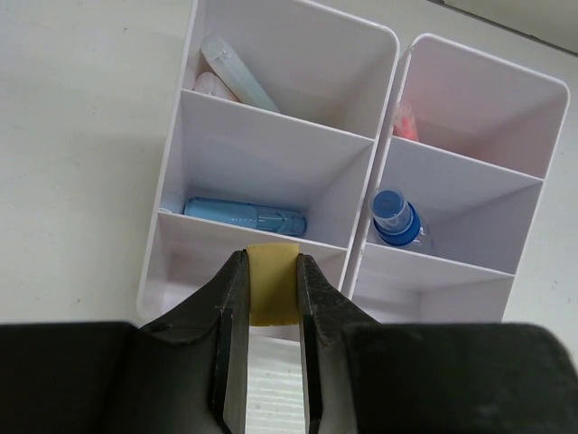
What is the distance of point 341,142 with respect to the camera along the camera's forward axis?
0.567ft

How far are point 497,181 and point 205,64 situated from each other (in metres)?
0.168

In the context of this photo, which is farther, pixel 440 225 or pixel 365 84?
pixel 440 225

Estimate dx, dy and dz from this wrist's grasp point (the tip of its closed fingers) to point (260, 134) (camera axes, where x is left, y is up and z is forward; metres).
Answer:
(0.009, 0.059, 0.025)

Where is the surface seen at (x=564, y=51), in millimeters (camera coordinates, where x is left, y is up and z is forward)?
(-342, 214, 439)

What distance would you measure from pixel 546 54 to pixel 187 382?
1.726ft

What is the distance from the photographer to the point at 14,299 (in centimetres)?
21.1

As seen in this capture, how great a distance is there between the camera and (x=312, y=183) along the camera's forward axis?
216 millimetres

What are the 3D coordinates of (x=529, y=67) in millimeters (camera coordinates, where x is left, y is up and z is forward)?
(-271, 176, 397)

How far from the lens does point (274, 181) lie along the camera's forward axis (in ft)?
0.717

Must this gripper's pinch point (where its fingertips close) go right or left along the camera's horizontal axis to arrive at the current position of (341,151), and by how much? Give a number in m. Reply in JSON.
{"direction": "right", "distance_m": 0.031}

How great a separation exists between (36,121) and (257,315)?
0.224m

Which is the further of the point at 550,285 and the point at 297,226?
the point at 550,285

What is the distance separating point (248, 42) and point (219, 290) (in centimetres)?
13.4

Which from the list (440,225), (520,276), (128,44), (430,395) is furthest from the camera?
(520,276)

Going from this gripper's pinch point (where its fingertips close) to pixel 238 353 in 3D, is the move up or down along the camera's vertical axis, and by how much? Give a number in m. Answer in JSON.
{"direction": "down", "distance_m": 0.024}

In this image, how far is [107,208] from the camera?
24.0 centimetres

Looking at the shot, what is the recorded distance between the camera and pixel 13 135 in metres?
0.238

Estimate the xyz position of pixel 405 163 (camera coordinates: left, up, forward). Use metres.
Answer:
(-0.061, 0.031, 0.188)

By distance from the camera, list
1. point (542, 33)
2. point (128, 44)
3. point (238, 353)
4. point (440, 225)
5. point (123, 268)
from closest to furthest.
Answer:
point (238, 353)
point (123, 268)
point (440, 225)
point (128, 44)
point (542, 33)

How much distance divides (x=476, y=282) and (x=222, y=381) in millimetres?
180

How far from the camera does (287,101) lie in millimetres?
213

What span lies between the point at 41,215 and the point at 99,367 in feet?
0.781

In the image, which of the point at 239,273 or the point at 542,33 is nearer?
the point at 239,273

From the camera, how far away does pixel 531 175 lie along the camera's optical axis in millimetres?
197

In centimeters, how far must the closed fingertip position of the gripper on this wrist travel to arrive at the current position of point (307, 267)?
2.8

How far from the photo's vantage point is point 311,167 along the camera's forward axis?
198mm
